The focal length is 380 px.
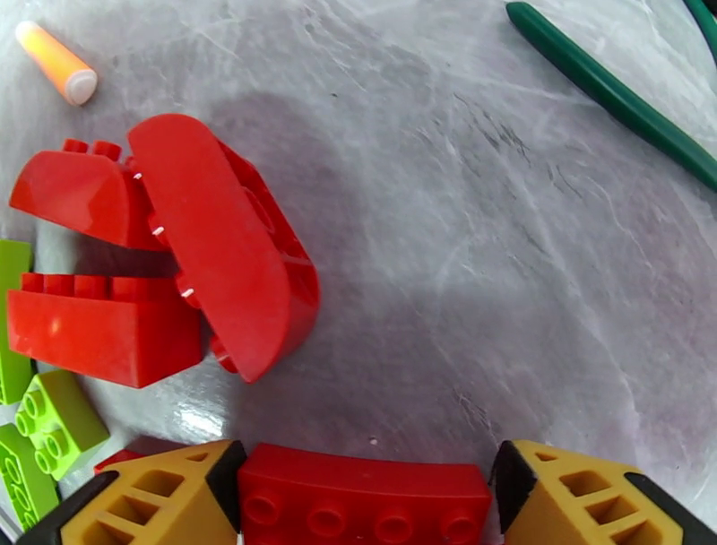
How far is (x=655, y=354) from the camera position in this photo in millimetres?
92

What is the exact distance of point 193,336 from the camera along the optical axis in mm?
94

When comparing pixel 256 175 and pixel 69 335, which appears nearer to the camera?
pixel 69 335

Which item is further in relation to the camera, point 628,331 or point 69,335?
point 628,331

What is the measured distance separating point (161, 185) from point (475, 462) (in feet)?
0.350

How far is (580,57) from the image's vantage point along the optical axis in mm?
85

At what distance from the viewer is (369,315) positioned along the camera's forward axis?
97 mm

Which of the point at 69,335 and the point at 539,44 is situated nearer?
the point at 69,335

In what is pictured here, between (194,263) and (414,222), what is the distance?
0.055 meters

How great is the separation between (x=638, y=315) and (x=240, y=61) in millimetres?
148

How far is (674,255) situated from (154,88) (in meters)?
0.185

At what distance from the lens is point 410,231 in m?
0.097

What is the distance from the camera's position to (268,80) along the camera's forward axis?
0.100 m

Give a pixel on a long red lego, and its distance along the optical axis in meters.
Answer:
(363, 494), 0.070 meters

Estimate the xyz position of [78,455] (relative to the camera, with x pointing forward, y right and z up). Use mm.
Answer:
(82, -95, -59)

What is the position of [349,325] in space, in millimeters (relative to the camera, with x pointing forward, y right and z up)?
(98, -4, -13)

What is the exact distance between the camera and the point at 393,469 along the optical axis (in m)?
0.087

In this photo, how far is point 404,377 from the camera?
97 mm
